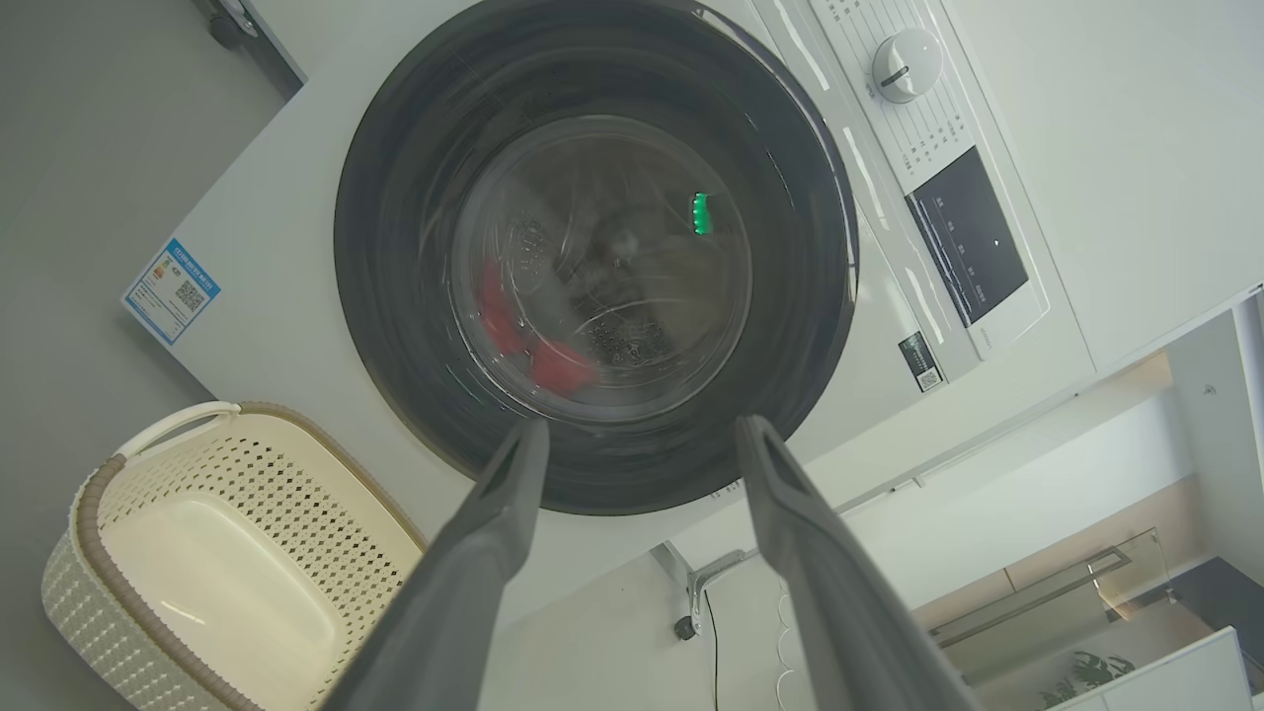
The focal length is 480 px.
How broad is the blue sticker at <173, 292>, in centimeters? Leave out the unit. 6.5
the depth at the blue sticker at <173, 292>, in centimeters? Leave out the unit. 45.4
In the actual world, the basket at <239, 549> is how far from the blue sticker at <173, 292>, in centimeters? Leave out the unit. 25.9
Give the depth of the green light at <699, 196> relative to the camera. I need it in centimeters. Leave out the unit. 43.2
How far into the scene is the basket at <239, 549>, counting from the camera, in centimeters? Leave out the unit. 45.0
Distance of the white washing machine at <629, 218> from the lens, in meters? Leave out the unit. 0.459
